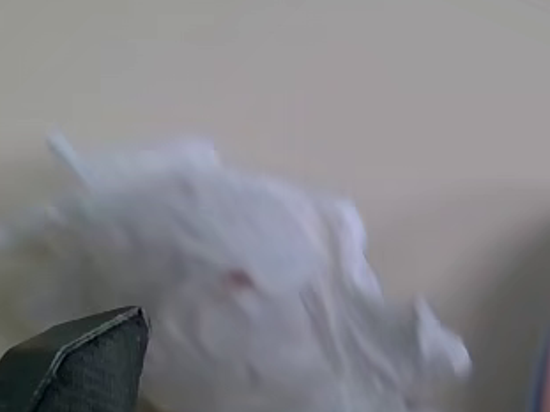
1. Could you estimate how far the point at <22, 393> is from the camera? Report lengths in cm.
Approximately 6.9 cm.
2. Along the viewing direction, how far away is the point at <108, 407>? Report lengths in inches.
The depth is 3.3 in.
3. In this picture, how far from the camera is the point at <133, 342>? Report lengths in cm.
About 9.7 cm from the camera.
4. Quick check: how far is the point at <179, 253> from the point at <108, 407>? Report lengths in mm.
It comes to 43 mm.
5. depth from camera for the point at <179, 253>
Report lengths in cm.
The depth is 12.3 cm.
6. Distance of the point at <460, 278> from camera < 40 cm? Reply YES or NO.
YES
